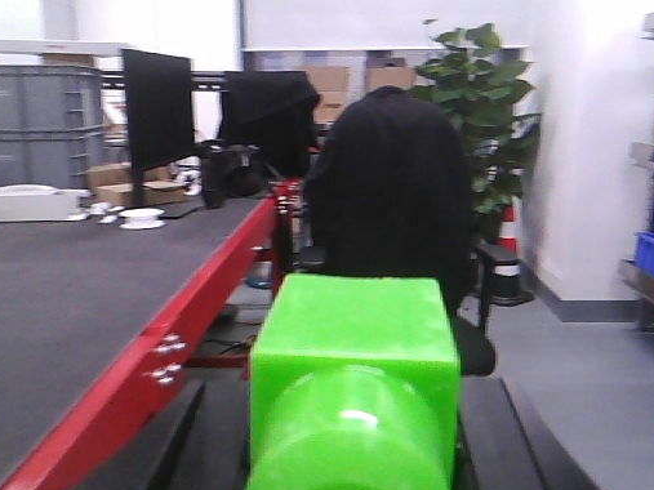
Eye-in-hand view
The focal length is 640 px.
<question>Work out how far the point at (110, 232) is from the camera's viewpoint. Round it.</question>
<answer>1.49 meters.</answer>
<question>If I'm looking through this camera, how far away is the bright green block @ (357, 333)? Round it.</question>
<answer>0.10 meters.</answer>
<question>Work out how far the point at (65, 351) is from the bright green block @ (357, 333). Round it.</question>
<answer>0.82 meters.</answer>
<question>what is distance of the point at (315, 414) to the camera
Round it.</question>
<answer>0.08 meters.</answer>
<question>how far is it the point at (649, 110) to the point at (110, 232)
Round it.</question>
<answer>2.81 meters.</answer>
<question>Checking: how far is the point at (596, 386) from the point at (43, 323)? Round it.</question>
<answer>2.57 meters.</answer>
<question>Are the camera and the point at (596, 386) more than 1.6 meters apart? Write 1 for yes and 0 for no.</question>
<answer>1</answer>
